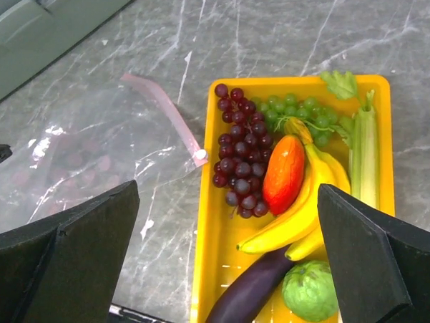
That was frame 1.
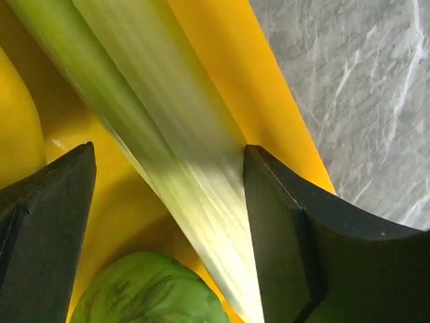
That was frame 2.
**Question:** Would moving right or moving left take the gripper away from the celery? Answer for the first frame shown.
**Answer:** left

